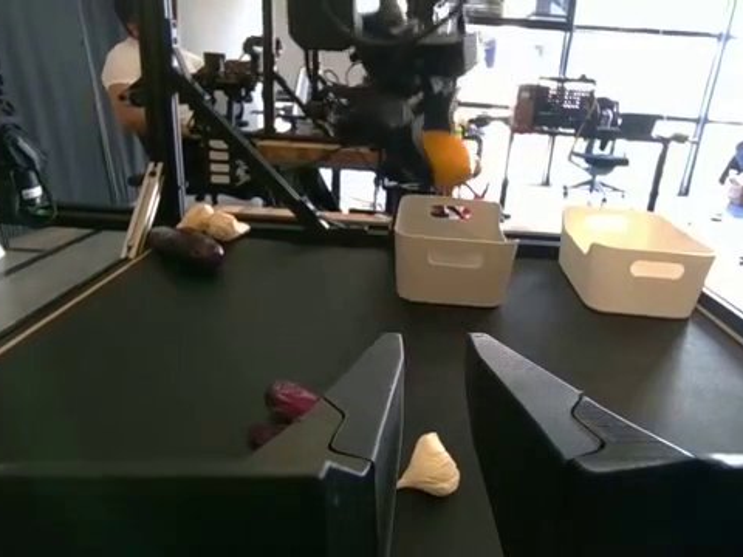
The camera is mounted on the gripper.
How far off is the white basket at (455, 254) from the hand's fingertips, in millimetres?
441 millimetres
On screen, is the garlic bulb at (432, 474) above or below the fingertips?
Below
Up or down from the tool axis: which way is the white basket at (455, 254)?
Down
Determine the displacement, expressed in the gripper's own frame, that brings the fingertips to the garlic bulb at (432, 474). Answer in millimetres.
11 millimetres to the right, then 158 millimetres down, then 144 millimetres forward
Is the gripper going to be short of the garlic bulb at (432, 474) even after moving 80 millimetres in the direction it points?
Yep
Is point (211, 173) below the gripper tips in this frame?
Nope
